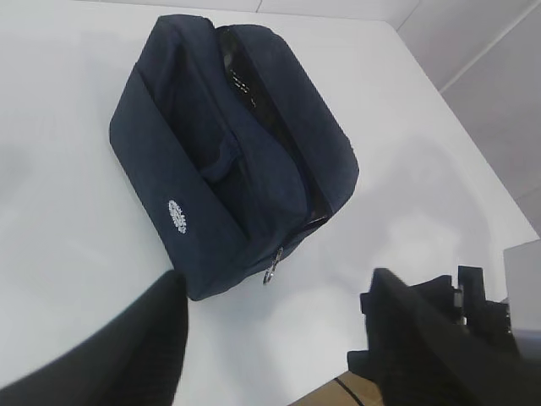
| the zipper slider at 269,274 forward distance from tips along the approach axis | 10.5in |
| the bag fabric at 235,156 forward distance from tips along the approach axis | 7.4in |
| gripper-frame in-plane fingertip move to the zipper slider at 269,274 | left: 0.2in, then down: 6.4in |
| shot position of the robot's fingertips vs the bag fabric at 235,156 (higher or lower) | lower |
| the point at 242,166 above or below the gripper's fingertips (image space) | above |
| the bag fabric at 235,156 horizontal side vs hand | left |
